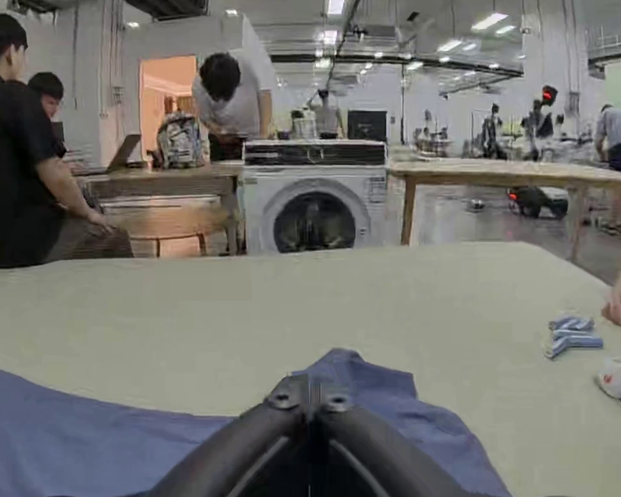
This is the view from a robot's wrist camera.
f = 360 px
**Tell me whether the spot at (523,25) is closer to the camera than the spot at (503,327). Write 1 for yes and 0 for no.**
0

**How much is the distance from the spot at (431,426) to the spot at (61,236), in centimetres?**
Approximately 113.7 cm

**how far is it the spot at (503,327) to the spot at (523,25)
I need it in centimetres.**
Approximately 731.7 cm

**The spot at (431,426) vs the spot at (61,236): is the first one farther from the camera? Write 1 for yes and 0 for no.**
0

